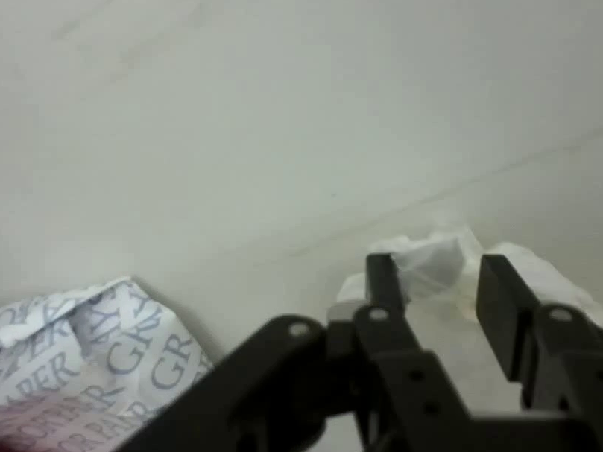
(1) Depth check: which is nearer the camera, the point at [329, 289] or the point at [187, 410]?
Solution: the point at [187, 410]
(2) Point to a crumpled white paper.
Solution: [547, 278]
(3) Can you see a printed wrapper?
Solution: yes
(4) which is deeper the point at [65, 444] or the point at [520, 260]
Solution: the point at [65, 444]
